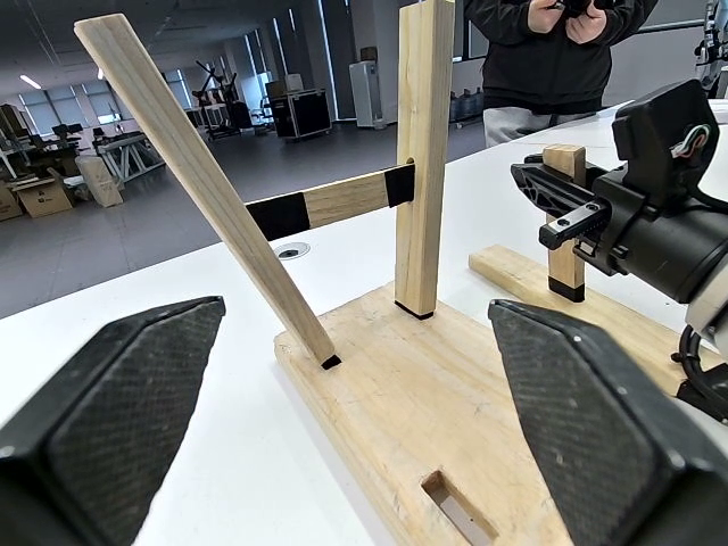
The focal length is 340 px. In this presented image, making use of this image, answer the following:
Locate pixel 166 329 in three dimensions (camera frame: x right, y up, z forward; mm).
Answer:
(-41, -8, 71)

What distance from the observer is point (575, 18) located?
2.780 feet

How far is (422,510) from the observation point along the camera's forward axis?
0.523 feet

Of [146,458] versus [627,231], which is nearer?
[146,458]

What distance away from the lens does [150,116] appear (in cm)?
15.4

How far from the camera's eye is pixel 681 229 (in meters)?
0.185

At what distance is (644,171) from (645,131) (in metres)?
0.022

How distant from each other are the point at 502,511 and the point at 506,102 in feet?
3.867

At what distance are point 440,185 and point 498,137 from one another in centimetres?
97.7

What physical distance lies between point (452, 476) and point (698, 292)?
6.30 inches

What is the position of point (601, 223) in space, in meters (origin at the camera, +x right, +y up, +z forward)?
(0.150, 0.043, 0.219)

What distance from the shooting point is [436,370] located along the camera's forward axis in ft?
0.761

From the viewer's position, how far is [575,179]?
247 mm

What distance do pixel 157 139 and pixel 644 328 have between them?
12.72 inches

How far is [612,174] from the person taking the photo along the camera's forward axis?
215mm

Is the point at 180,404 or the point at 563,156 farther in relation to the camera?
the point at 563,156

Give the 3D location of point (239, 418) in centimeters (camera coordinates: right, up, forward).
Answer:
(-9.1, -9.2, 25.2)

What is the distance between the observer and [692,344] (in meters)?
0.212

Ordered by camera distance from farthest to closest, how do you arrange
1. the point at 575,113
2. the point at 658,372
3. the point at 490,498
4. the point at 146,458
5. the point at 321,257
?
the point at 575,113, the point at 321,257, the point at 658,372, the point at 490,498, the point at 146,458

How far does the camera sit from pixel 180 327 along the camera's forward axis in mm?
76

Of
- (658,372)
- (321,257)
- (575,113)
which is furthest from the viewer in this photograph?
(575,113)

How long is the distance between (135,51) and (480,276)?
328mm
